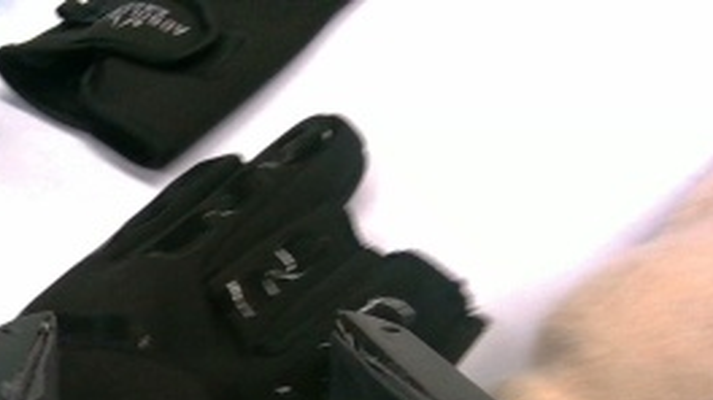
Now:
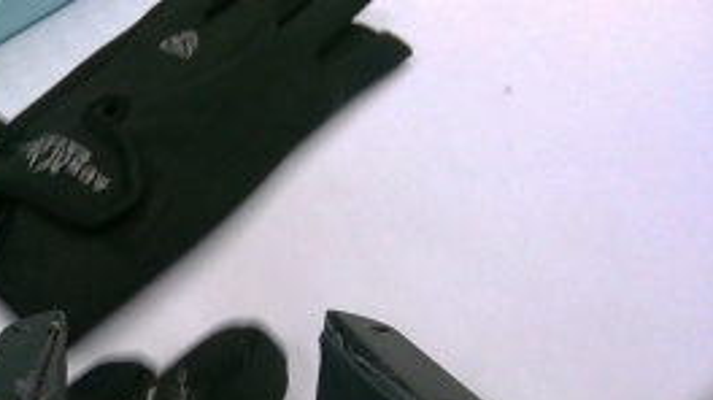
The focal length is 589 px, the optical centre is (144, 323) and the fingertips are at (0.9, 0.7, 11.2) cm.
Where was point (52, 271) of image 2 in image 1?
[147, 101]
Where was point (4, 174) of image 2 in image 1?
[91, 34]
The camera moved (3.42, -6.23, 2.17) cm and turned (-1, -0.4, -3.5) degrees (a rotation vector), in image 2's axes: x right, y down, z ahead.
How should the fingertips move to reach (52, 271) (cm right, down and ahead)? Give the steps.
In image 1: (147, 101)
Lens distortion: small
Without the rotation = (147, 101) rotated by (1, 0.4, 3.5) degrees = (165, 90)
Parallax in y = 90 − 271 = -181 px
Pixels from centre = 90 − 323 = -233 px
Depth = (focal length × move down − pixels from centre × move ahead) ÷ parallax = (589 × (-6.23) − (-233) × 2.17) ÷ (-181) = (-3669.47 − (-505.61)) ÷ (-181) = -3163.86 ÷ (-181) = 17.5 cm
Right of the camera = (x − centre x) × depth ÷ focal length = (52 − 144) × 17.5 ÷ 589 = -2.7 cm
Down from the camera = (y − centre y) × depth ÷ focal length = (271 − 323) × 17.5 ÷ 589 = -1.5 cm
Offset = (right, down, depth) − fingertips = (-2.7, -1.5, 17.5) − (0.9, 0.7, 11.2) = (-3.6, -2.2, 6.3) cm
Between the fingers? no
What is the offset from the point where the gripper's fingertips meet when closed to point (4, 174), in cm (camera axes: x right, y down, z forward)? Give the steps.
In image 1: (91, 34)
Lens distortion: small
Without the rotation = (91, 34) rotated by (1, 0.4, 3.5) degrees = (113, 19)
Parallax in y = 19 − 174 = -155 px
Pixels from centre = 19 − 323 = -304 px
Depth = (focal length × move down − pixels from centre × move ahead) ÷ parallax = (589 × (-6.23) − (-304) × 2.17) ÷ (-155) = (-3669.47 − (-659.68)) ÷ (-155) = -3009.79 ÷ (-155) = 19.4 cm
Right of the camera = (x − centre x) × depth ÷ focal length = (4 − 144) × 19.4 ÷ 589 = -4.6 cm
Down from the camera = (y − centre y) × depth ÷ focal length = (174 − 323) × 19.4 ÷ 589 = -4.9 cm
Offset = (right, down, depth) − fingertips = (-4.6, -4.9, 19.4) − (0.9, 0.7, 11.2) = (-5.5, -5.6, 8.2) cm
Between the fingers? no
